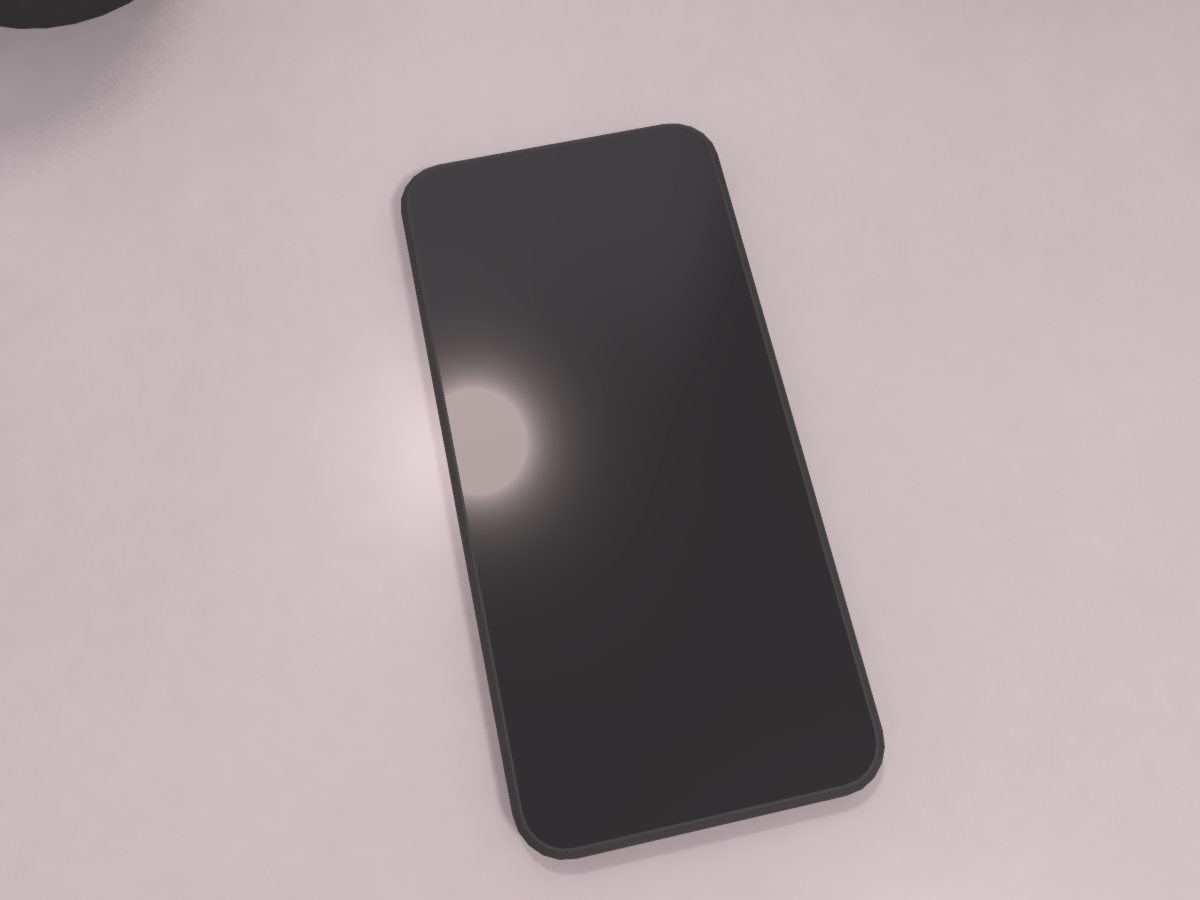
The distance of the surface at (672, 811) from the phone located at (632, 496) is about 5.9 cm.
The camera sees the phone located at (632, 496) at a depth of 21.6 cm.
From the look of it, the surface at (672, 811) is 19.8 cm from the camera.
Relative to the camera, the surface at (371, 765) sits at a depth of 20.8 cm.
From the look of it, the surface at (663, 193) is 23.7 cm from the camera.
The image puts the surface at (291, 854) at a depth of 20.3 cm.
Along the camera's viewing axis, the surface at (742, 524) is 21.5 cm out.
